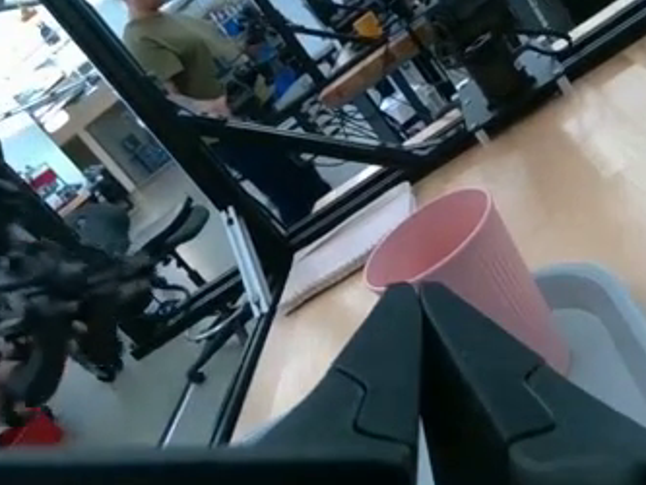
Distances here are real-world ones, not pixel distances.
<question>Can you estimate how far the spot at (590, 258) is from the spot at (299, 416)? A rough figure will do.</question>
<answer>About 400 millimetres apart.</answer>
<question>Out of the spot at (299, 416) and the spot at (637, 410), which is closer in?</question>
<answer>That would be the spot at (299, 416).</answer>
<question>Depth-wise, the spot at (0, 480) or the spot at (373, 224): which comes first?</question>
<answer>The spot at (0, 480) is closer to the camera.</answer>
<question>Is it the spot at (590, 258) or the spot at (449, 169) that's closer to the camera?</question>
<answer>The spot at (590, 258) is closest.</answer>
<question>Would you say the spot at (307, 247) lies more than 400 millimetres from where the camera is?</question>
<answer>Yes.</answer>
